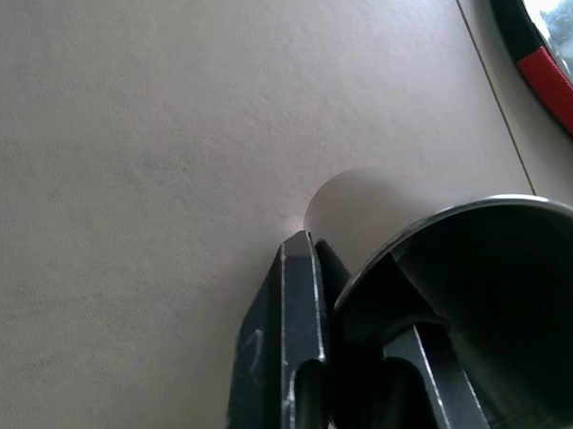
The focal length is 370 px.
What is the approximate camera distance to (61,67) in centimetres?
11.4

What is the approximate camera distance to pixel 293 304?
0.201 feet

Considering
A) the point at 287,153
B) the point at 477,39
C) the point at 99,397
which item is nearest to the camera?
the point at 99,397

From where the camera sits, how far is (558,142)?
21.8 centimetres

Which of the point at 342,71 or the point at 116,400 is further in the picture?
the point at 342,71

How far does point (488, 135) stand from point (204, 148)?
14.9 cm

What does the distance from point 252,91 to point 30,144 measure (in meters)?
0.07

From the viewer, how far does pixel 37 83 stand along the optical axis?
11.0 cm

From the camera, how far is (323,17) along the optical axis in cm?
16.5

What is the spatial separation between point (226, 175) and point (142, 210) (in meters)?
0.03

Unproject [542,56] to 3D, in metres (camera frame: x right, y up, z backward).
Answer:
(0.146, 0.090, -0.212)

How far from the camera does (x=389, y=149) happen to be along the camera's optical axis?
16.1 cm

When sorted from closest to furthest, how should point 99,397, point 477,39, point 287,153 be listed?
point 99,397
point 287,153
point 477,39

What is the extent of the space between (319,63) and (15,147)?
0.11 m

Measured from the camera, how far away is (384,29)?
0.18 metres

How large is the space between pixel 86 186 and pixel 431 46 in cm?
17.5

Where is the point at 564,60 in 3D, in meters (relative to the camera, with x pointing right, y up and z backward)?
(0.161, 0.089, -0.216)

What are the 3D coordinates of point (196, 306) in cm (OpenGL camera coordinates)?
(-2.7, -2.7, -11.0)

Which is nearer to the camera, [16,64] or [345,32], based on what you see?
[16,64]

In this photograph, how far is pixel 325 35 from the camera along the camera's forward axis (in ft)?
0.54

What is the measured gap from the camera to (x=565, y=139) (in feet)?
0.73
